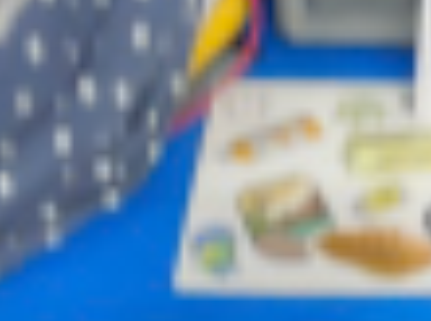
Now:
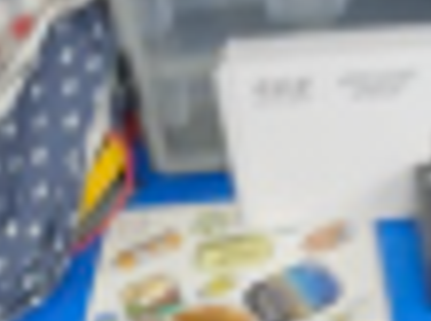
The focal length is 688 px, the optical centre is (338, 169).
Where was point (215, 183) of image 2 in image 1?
[365, 60]
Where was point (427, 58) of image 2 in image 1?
out of view
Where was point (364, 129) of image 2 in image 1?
out of view
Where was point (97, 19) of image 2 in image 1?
out of view
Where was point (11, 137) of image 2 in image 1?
out of view
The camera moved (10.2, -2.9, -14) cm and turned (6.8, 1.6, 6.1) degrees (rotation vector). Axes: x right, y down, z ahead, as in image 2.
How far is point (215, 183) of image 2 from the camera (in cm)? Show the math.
In image 1: (365, 60)
Lens distortion: small
With the camera's turn undone = (365, 60) rotated by (-6.8, -1.6, -6.1) degrees = (338, 141)
Disparity in x = 338 - 215 = 123 px
Pixels from centre = 338 - 338 = 0 px
Depth = (focal length × move right - pixels from centre × move ahead) / disparity = (688 × 10.2 - 0 × (-14)) / 123 = (7017.6 - 0) / 123 = 7017.6 / 123 = 57.1 cm
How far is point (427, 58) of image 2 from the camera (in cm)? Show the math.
In image 1: out of view, so can't triangulate
Estimated depth ≈ 44.6 cm
